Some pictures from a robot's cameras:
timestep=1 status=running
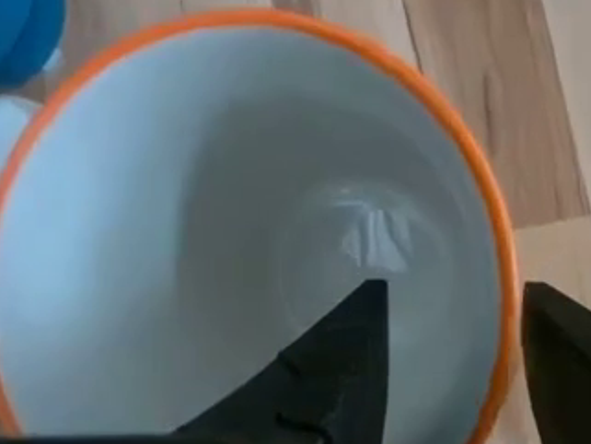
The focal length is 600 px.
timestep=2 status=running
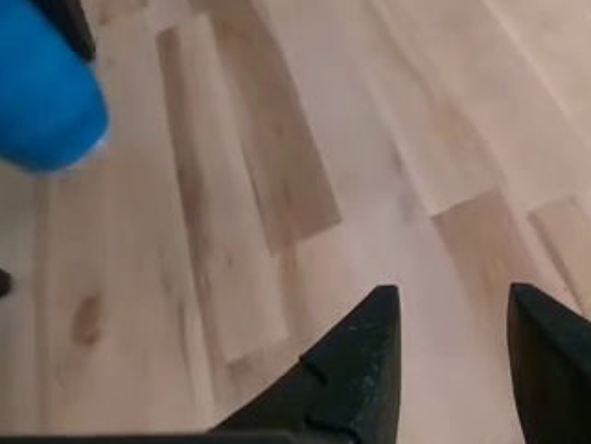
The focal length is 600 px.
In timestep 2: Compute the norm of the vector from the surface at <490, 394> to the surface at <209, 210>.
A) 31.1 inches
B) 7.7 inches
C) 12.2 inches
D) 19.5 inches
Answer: B) 7.7 inches
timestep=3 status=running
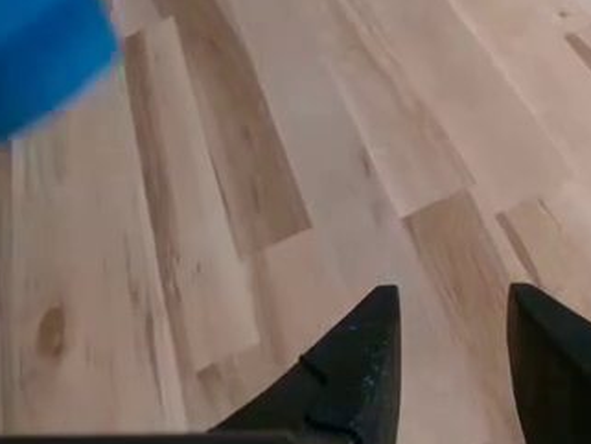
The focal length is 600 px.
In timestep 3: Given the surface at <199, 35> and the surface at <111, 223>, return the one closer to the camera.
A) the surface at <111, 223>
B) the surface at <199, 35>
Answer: A) the surface at <111, 223>
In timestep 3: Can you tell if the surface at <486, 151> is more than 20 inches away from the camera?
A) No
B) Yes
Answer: A) No
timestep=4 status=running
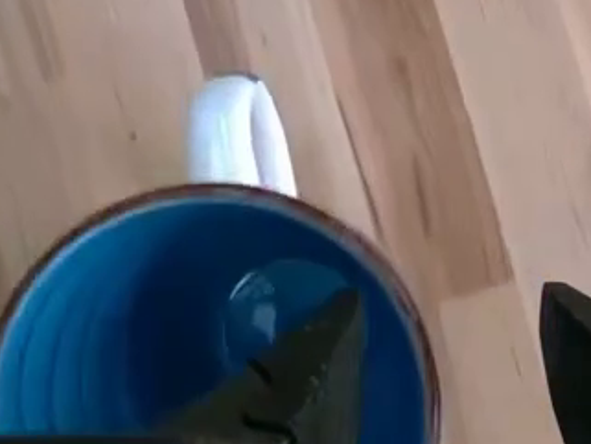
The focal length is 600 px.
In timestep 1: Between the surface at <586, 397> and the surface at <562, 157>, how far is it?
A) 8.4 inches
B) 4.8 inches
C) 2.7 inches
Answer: B) 4.8 inches
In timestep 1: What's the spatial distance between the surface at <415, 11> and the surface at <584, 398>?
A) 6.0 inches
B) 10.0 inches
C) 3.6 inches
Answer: A) 6.0 inches
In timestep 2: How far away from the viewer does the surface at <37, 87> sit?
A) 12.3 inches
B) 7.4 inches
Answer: A) 12.3 inches
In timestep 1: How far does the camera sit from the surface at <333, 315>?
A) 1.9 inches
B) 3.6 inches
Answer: B) 3.6 inches
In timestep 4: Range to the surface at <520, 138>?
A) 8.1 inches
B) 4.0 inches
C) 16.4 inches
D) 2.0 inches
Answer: A) 8.1 inches
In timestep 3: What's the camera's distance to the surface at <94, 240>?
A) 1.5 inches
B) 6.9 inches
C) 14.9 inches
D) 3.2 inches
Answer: C) 14.9 inches
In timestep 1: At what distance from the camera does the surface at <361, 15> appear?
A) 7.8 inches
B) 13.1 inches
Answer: A) 7.8 inches
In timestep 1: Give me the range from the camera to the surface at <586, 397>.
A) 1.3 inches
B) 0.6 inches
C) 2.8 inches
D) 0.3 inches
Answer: C) 2.8 inches
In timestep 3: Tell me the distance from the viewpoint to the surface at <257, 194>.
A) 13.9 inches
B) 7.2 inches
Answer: A) 13.9 inches
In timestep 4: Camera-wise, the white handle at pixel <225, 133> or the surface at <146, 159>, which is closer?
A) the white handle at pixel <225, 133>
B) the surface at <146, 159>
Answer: A) the white handle at pixel <225, 133>
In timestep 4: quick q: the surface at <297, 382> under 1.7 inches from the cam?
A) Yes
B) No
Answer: B) No
